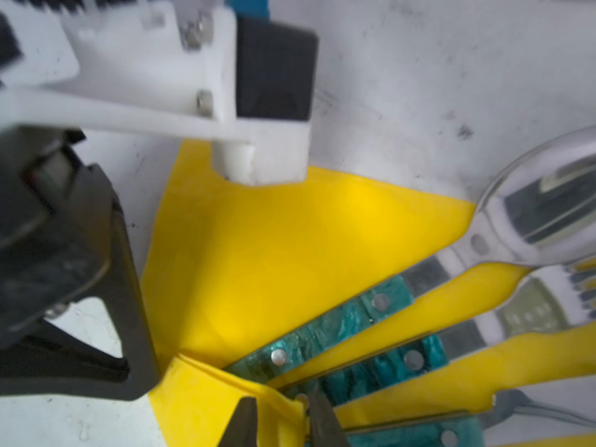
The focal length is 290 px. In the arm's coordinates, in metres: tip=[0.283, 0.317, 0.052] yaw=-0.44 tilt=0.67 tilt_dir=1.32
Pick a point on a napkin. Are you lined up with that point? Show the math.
Napkin: at (273, 247)
Going straight down, the gripper lands at: (281, 394)
Offset right in the picture ≈ -0.004 m
Offset up in the picture ≈ 0.056 m
Picture right, in the arm's axes = (cos(yaw), sin(yaw)) = (cos(-0.44), sin(-0.44)) = (0.905, -0.426)
Picture up, in the arm's axes = (-sin(yaw), cos(yaw)) = (0.426, 0.905)
Move = offset right × picture right + offset up × picture up = -0.004 × (0.905, -0.426) + 0.056 × (0.426, 0.905) = (0.020, 0.052) m
Goal = tip + move = (0.283, 0.317) + (0.020, 0.052) = (0.303, 0.369) m
Length of the move = √(0.020² + 0.052²) = 0.056 m
Lined up (within 0.02 m)? 0.056 ≥ 0.02, so no
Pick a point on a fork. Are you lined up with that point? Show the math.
Fork: at (529, 309)
Going straight down, the gripper lands at: (281, 394)
Offset right in the picture ≈ 0.096 m
Offset up in the picture ≈ 0.030 m
Picture right, in the arm's axes = (cos(yaw), sin(yaw)) = (cos(-0.44), sin(-0.44)) = (0.905, -0.426)
Picture up, in the arm's axes = (-sin(yaw), cos(yaw)) = (0.426, 0.905)
Move = offset right × picture right + offset up × picture up = 0.096 × (0.905, -0.426) + 0.030 × (0.426, 0.905) = (0.100, -0.014) m
Goal = tip + move = (0.283, 0.317) + (0.100, -0.014) = (0.383, 0.303) m
Length of the move = √(0.100² + (-0.014)²) = 0.101 m
Lined up (within 0.02 m)? 0.101 ≥ 0.02, so no
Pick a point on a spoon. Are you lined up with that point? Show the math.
Spoon: at (582, 199)
Going straight down, the gripper lands at: (281, 394)
Offset right in the picture ≈ 0.106 m
Offset up in the picture ≈ 0.064 m
Picture right, in the arm's axes = (cos(yaw), sin(yaw)) = (cos(-0.44), sin(-0.44)) = (0.905, -0.426)
Picture up, in the arm's axes = (-sin(yaw), cos(yaw)) = (0.426, 0.905)
Move = offset right × picture right + offset up × picture up = 0.106 × (0.905, -0.426) + 0.064 × (0.426, 0.905) = (0.123, 0.013) m
Goal = tip + move = (0.283, 0.317) + (0.123, 0.013) = (0.406, 0.330) m
Length of the move = √(0.123² + 0.013²) = 0.124 m
Lined up (within 0.02 m)? 0.124 ≥ 0.02, so no
